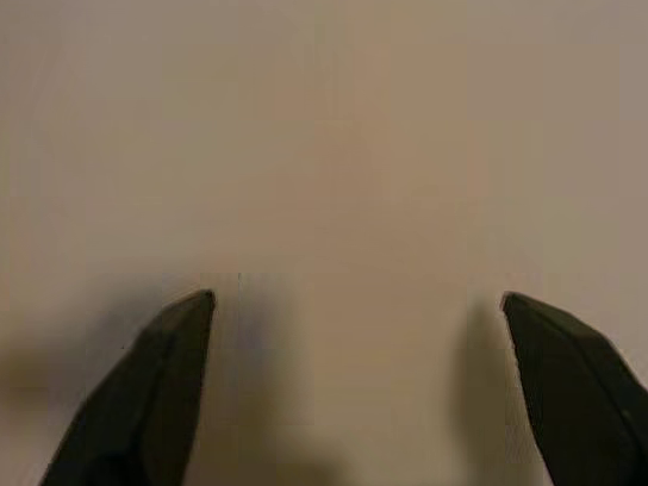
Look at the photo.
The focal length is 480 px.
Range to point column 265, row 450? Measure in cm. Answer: 10.7 cm
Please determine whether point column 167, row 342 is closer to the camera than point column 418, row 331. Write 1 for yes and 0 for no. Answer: 1
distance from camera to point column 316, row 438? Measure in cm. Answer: 11.0 cm
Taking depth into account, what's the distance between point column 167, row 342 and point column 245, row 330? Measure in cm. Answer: 3.6 cm
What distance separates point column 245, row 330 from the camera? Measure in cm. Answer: 11.5 cm
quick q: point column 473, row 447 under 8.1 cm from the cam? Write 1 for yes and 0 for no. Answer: 0
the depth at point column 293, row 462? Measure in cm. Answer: 10.8 cm
